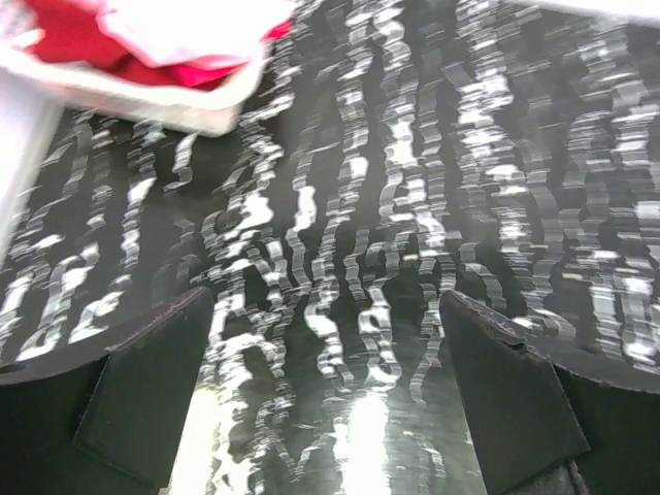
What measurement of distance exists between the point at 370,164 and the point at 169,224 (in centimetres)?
23.0

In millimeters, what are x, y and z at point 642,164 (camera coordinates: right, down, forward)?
(398, -111, 508)

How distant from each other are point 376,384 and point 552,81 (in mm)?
468

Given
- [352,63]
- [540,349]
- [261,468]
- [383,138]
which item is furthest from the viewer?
[352,63]

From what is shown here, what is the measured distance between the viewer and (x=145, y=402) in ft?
0.32

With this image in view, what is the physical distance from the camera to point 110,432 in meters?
0.08

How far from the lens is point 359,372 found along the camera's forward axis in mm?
384

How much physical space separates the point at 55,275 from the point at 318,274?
0.838ft

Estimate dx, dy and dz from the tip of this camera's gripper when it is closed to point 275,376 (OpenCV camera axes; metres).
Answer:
(-0.050, 0.098, 0.226)

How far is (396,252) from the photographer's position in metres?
0.43

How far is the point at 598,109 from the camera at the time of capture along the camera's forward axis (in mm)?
532

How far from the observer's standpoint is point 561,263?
0.45m

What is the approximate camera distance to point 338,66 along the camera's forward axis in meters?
0.51

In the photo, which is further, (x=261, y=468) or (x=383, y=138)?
(x=383, y=138)

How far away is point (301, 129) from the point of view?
471mm

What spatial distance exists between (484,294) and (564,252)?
0.12m

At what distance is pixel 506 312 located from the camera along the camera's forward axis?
16.55 inches

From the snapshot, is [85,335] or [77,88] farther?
[77,88]

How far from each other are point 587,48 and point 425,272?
1.433 feet

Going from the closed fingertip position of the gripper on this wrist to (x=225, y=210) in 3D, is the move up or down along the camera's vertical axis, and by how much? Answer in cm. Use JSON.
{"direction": "up", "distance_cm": 6.2}

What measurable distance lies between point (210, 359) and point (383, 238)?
0.696ft

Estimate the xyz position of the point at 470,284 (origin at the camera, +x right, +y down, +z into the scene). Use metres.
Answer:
(0.148, 0.035, 0.427)

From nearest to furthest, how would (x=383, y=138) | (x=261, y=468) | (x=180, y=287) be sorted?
(x=261, y=468) → (x=180, y=287) → (x=383, y=138)

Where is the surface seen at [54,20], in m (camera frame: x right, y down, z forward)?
(-0.232, -0.193, 0.333)

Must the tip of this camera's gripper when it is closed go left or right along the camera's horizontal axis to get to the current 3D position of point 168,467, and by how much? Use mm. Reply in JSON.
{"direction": "left", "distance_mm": 45}

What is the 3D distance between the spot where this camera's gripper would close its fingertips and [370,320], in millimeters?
262

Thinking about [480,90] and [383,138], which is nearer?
[383,138]
